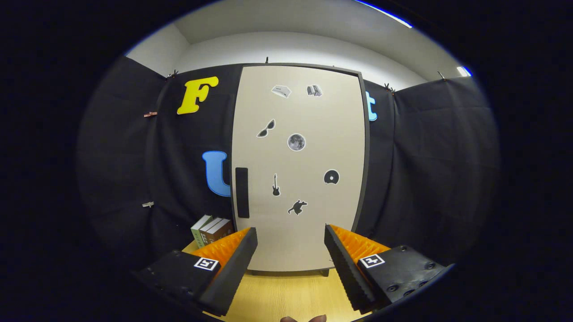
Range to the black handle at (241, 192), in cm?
38.6 centimeters.

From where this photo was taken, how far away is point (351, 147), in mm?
363 millimeters.

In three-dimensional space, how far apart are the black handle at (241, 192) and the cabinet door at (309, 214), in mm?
201 millimeters.

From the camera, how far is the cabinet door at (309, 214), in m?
0.391 meters.

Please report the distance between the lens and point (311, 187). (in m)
0.383 meters.

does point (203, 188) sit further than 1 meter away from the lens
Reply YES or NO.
NO.

